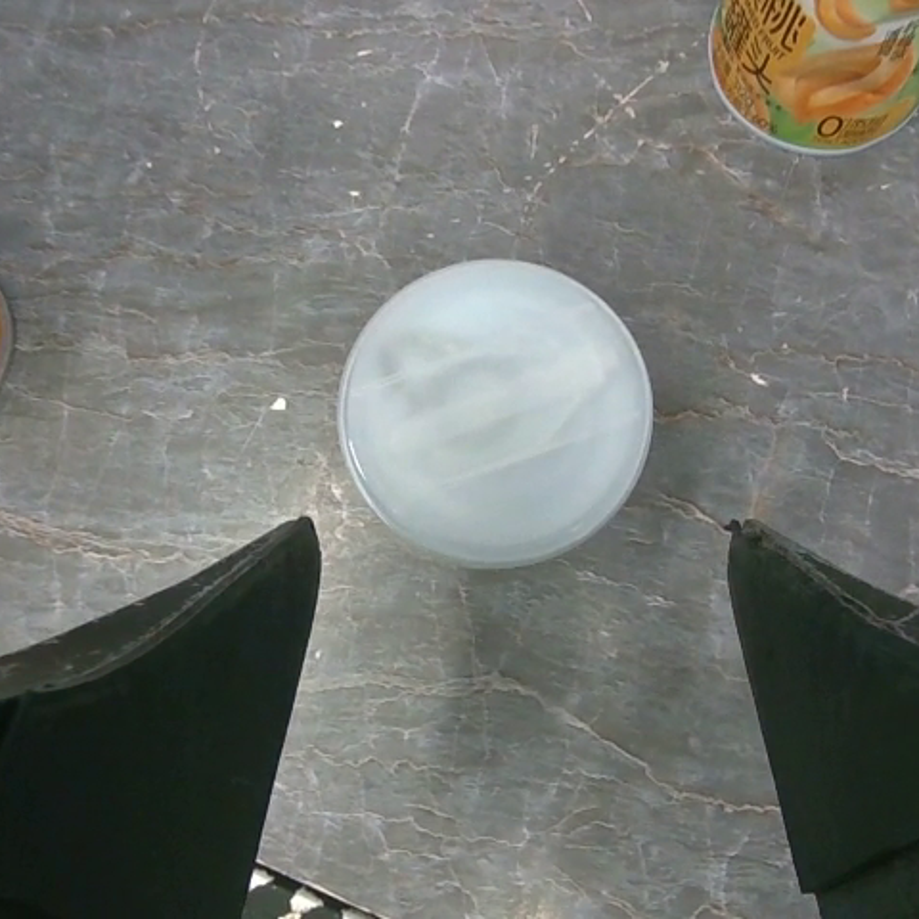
### Cropping slivers off the image's lower edge, which object is lost sooner, the pale-lidded can seen at (494,410) or the orange-labelled can seen at (833,67)?
The pale-lidded can.

### Suppose a caption reads 'the pale-lidded can seen at (494,410) appears on the right side of the orange-labelled can seen at (833,67)'. Is the caption correct?
No.

### If this photo were rotated a quarter turn counterclockwise, would the pale-lidded can seen at (494,410) end up below or above the orange-labelled can seen at (833,67)?
Below.

